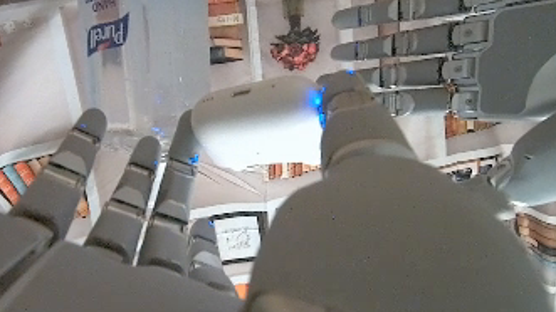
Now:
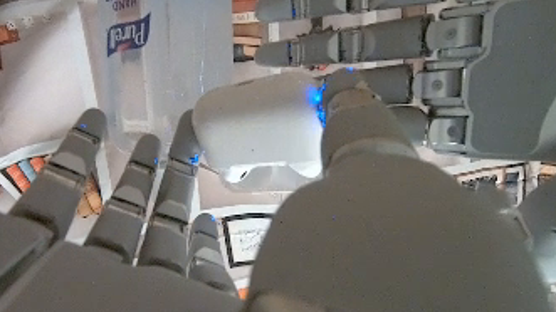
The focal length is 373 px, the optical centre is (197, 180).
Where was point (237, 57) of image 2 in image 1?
[217, 59]
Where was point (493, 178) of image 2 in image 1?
[467, 171]
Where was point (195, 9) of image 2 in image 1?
[172, 9]
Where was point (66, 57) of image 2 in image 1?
[48, 62]
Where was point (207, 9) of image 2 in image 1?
[183, 9]
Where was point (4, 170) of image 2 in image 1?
out of view
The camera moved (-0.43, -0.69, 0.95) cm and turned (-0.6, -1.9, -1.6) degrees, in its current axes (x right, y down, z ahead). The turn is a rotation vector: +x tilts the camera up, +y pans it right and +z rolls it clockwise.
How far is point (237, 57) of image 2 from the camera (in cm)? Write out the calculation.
In image 1: (217, 59)
Lens distortion: small, but non-square pixels can throw off triangulation
Estimated depth ≈ 62.4 cm
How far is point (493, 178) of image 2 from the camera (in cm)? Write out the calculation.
In image 1: (467, 171)
Lens distortion: small
With the camera's turn undone = (467, 171) rotated by (0.6, 1.9, 1.6) degrees = (487, 175)
Disparity in x = 487 - 493 = -6 px, too small to triangulate
Estimated depth ≈ 79.3 cm
